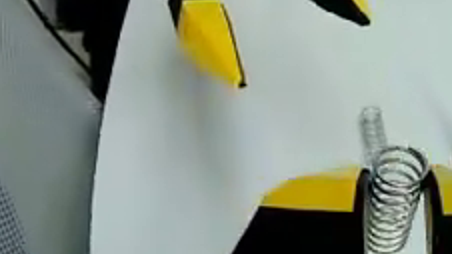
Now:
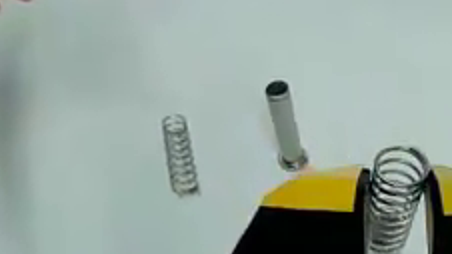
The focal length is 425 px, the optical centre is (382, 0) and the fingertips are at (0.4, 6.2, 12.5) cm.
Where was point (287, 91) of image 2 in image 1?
out of view
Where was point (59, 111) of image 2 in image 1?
[254, 82]
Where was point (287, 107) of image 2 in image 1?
out of view
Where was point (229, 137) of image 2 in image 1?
[416, 133]
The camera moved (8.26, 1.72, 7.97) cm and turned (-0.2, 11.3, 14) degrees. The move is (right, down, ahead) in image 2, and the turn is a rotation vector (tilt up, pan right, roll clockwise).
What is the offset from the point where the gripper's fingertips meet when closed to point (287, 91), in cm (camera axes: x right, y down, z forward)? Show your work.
Match in image 1: out of view, so can't triangulate
Depth by eye ≈ 20.9 cm
Right of the camera ≈ -4.9 cm
Down from the camera ≈ 4.6 cm
From the fingertips = (right, down, depth) - fingertips = (-4.9, 4.6, 20.9) - (0.4, 6.2, 12.5) = (-5.3, -1.6, 8.4) cm
Between the fingers? no
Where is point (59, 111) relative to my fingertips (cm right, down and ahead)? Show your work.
Match in image 1: (254, 82)
Lens distortion: too large to triangulate
Depth by eye ≈ 23.8 cm
Right of the camera ≈ -23.9 cm
Down from the camera ≈ 8.2 cm
From the fingertips = (right, down, depth) - fingertips = (-23.9, 8.2, 23.8) - (0.4, 6.2, 12.5) = (-24.3, 2.0, 11.3) cm
Between the fingers? no
